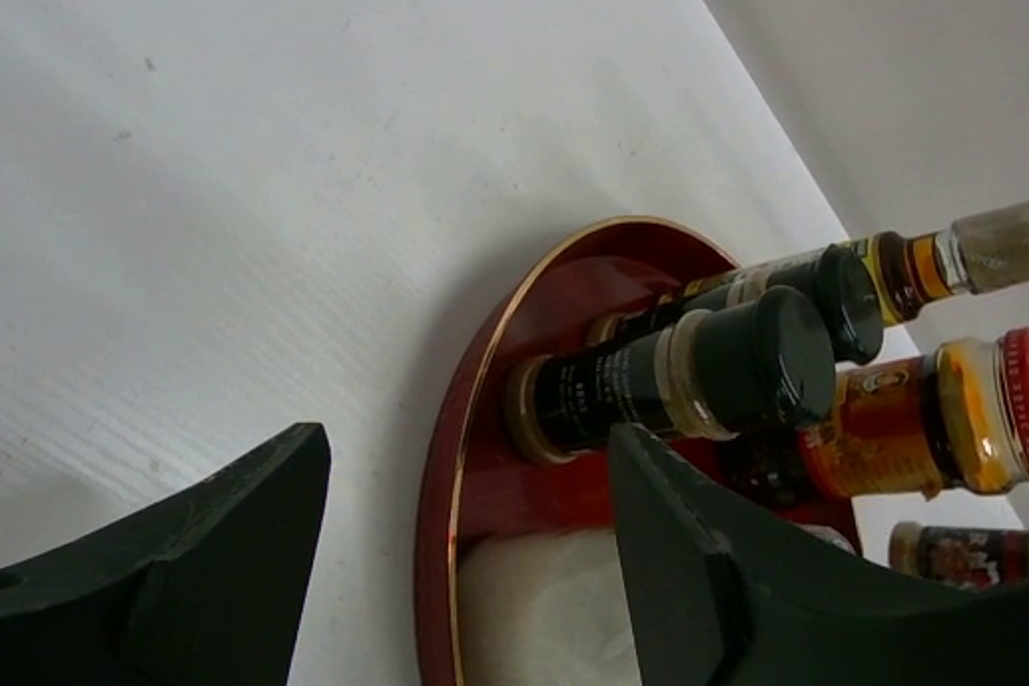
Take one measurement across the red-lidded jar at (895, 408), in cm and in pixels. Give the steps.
Physical size ≈ 5.4 cm
Endpoints: (891, 363), (903, 490)
Size in the image = √((903 - 891)² + (490 - 363)²) = 128 px
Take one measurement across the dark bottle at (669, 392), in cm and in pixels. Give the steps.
Physical size ≈ 10.8 cm
Endpoints: (514, 438), (830, 345)
Size in the image = √((830 - 514)² + (438 - 345)²) = 329 px
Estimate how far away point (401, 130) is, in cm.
27.7
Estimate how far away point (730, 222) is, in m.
0.450
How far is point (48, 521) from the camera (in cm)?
17.3
